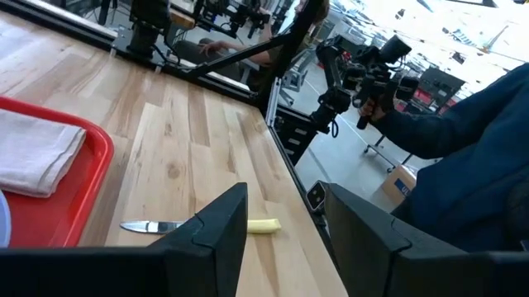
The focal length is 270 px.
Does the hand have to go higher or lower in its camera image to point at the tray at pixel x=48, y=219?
down

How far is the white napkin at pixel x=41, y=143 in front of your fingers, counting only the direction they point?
21.1cm

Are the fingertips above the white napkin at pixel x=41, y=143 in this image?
no

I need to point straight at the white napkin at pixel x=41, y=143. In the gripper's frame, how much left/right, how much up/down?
28.7cm to the left; 4.7cm down

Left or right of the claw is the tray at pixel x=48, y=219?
left

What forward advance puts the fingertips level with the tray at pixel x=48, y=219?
12.8cm

